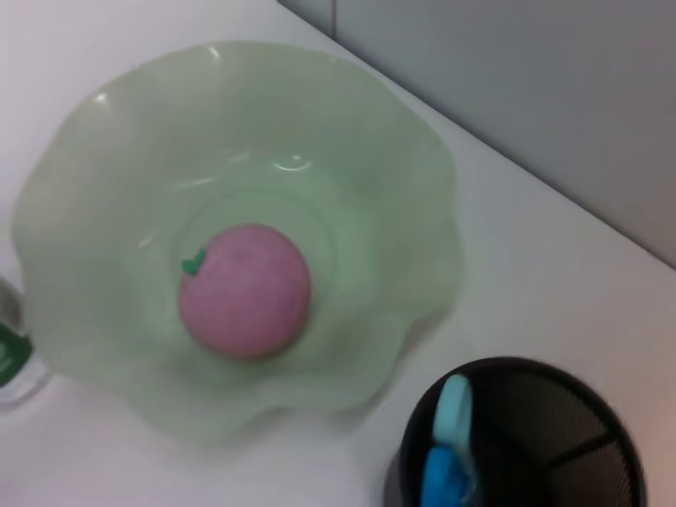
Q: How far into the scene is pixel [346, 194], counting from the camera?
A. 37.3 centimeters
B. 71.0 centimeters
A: A
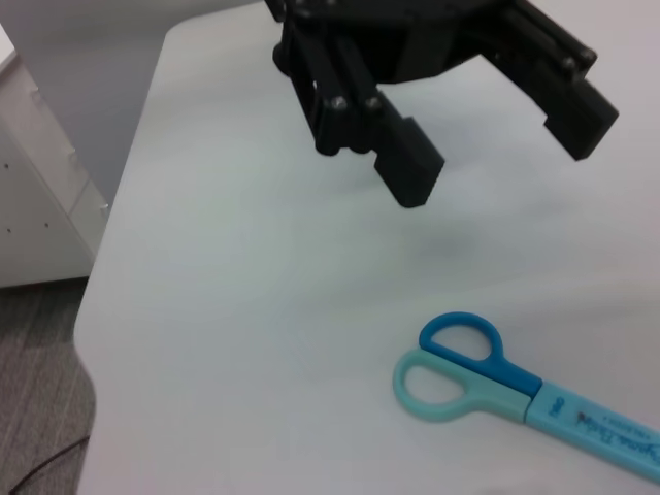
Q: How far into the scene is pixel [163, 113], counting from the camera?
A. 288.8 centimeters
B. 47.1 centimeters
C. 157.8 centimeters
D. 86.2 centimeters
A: B
